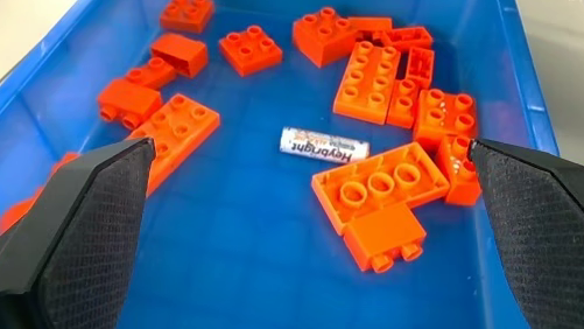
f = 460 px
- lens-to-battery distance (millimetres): 234
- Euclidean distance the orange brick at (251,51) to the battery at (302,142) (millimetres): 74
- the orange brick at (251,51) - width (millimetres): 31
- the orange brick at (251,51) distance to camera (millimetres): 278
